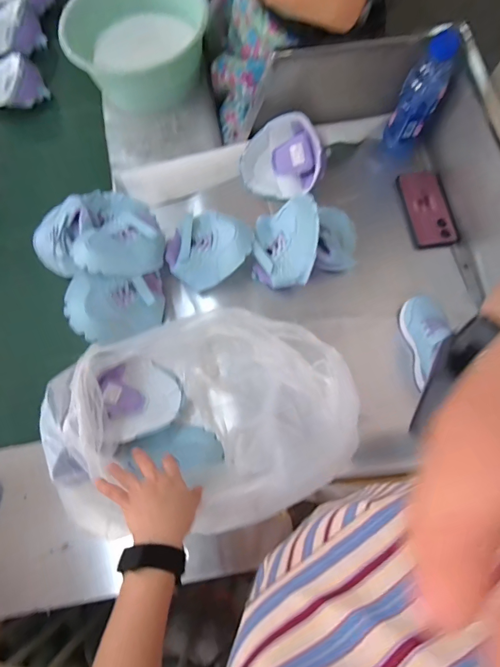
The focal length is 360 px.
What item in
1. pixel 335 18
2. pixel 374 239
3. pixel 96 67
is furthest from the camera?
pixel 96 67

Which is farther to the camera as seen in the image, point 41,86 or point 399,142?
point 41,86

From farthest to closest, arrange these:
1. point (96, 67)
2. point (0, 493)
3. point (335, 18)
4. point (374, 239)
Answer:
point (96, 67) > point (374, 239) > point (0, 493) > point (335, 18)

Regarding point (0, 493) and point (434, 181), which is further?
point (434, 181)

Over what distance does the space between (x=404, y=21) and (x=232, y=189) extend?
743 millimetres

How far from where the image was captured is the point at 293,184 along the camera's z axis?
2.362 ft

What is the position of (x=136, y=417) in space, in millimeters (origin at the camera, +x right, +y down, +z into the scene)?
(-184, 137, 583)

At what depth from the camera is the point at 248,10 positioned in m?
0.688

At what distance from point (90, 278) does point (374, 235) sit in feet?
1.779

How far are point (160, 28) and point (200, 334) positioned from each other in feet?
2.360

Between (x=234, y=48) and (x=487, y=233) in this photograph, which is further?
(x=234, y=48)

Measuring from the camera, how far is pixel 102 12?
756mm

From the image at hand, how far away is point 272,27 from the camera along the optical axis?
2.214 feet

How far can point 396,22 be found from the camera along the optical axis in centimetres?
100.0

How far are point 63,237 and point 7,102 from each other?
1.479 feet

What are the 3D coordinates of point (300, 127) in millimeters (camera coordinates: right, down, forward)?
(96, -393, 686)

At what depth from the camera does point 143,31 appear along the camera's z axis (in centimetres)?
79.9

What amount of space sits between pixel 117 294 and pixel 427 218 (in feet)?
1.945

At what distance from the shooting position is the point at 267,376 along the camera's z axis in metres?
0.600

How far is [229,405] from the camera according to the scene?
2.011 ft

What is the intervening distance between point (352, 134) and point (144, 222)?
1.519 feet

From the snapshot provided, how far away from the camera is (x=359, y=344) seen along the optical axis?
2.042 ft

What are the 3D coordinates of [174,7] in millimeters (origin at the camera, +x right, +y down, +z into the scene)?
(-165, -712, 786)
